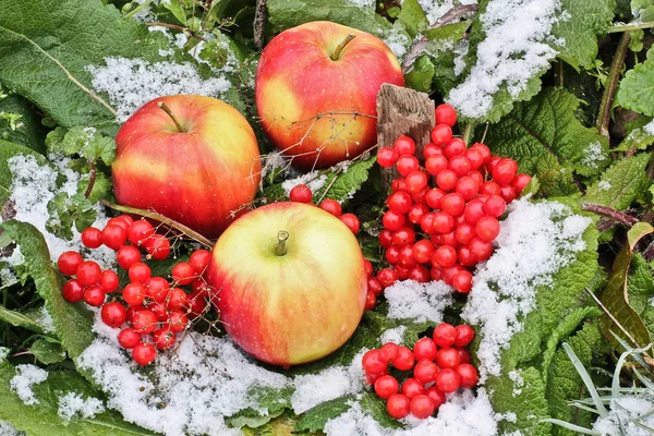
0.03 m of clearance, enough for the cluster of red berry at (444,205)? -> No.
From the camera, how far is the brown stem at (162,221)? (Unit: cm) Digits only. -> 53.6
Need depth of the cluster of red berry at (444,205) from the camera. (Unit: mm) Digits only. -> 526
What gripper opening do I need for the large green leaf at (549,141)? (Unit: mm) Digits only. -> 47
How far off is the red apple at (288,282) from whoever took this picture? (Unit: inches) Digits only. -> 19.5
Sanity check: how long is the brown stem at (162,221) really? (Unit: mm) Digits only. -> 59
